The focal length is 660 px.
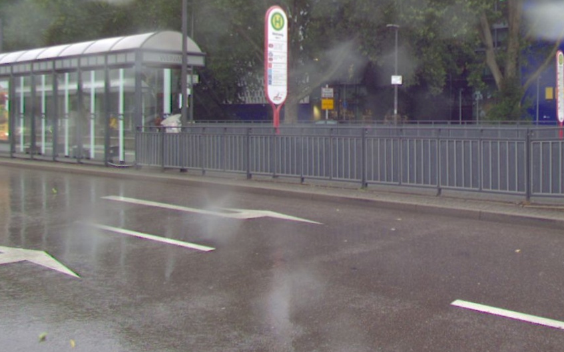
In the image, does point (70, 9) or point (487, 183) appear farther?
point (70, 9)

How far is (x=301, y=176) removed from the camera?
37.6 feet

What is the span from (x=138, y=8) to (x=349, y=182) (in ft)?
119

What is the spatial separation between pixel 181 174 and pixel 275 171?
9.89 ft

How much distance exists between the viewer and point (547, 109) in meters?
58.4

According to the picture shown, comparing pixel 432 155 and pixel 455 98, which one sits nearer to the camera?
pixel 432 155

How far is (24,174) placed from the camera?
17567mm

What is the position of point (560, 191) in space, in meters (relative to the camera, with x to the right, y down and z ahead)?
(3.46, 0.21, 7.96)

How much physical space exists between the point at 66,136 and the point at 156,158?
14.3ft

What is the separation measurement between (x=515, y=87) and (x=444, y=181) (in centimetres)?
2726

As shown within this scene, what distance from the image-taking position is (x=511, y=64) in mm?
34331

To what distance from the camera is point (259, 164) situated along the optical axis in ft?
39.9

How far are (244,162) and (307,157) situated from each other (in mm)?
1716

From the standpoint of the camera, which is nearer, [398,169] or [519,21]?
[398,169]

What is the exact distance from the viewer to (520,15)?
33.7 meters

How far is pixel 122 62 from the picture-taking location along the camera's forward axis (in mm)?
15761

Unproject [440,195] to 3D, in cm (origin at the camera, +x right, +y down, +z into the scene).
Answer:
(225, 28, 931)

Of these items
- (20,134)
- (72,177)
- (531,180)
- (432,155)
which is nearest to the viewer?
(531,180)

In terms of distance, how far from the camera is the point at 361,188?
10.5m

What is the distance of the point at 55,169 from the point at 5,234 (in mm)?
4776

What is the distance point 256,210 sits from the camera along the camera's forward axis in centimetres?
1238

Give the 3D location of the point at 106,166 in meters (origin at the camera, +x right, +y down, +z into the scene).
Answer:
(-4.08, -0.26, 16.48)

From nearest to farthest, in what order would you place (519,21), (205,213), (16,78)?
(205,213), (16,78), (519,21)
